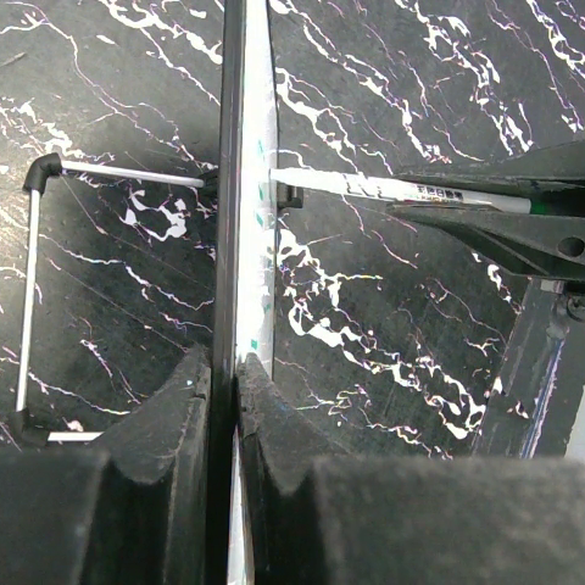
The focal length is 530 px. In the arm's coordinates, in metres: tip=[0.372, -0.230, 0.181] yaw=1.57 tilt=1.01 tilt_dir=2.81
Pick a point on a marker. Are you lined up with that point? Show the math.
Marker: at (341, 183)
Spot straight below the gripper: (85, 342)
Offset right in the picture ~ 0.093 m
Offset up in the picture ~ 0.077 m
Picture right, in the arm's axes = (cos(yaw), sin(yaw)) = (cos(1.57), sin(1.57)) = (0.001, 1.000)
Picture up, in the arm's axes = (-sin(yaw), cos(yaw)) = (-1.000, 0.001)
Move = offset right * picture right + offset up * picture up = 0.093 * (0.001, 1.000) + 0.077 * (-1.000, 0.001) = (-0.077, 0.093) m
New position = tip + move = (0.372, -0.230) + (-0.077, 0.093) = (0.295, -0.137) m
Distance to move = sqrt((-0.077)**2 + 0.093**2) = 0.121 m
Lined up (within 0.02 m)? 0.121 >= 0.02, so no
